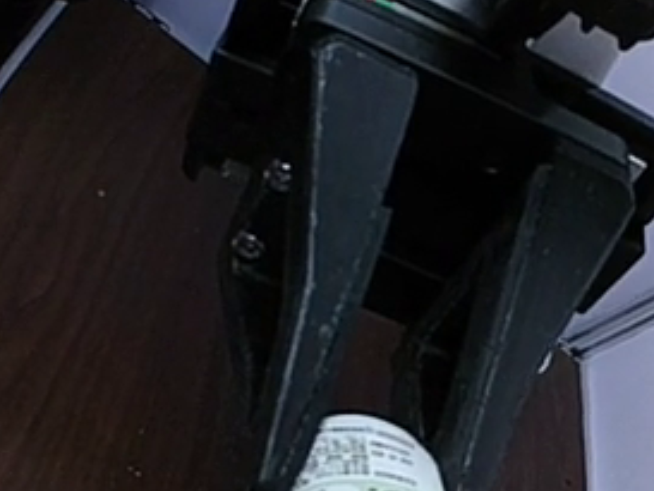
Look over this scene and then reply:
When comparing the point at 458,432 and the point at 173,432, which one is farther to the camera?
the point at 173,432

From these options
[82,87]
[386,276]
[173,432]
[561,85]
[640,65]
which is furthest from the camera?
[640,65]

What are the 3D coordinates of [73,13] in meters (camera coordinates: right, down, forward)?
(-0.210, -0.190, 0.628)

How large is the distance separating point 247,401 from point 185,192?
508 millimetres

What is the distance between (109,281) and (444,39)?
427 millimetres

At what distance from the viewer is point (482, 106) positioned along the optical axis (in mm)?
143

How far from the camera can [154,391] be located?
520mm

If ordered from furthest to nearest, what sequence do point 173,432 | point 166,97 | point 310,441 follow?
1. point 166,97
2. point 173,432
3. point 310,441

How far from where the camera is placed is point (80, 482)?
45.0 centimetres

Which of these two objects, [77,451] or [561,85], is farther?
[77,451]

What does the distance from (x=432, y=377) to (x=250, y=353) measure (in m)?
0.037

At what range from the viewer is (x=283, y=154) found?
14.9 cm

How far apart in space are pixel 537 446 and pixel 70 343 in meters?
0.508

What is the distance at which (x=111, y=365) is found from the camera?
1.661 feet

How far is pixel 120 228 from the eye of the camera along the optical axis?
1.853 feet

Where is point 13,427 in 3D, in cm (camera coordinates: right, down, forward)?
(-18.2, 10.4, 43.8)

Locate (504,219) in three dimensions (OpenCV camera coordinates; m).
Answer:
(0.032, -0.005, 0.146)

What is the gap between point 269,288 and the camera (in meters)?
0.155

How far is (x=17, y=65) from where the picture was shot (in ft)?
1.845

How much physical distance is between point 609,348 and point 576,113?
88.1cm

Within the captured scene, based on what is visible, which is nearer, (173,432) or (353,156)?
(353,156)

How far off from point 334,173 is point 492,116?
1.41 inches

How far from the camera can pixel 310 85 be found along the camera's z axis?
0.133 meters
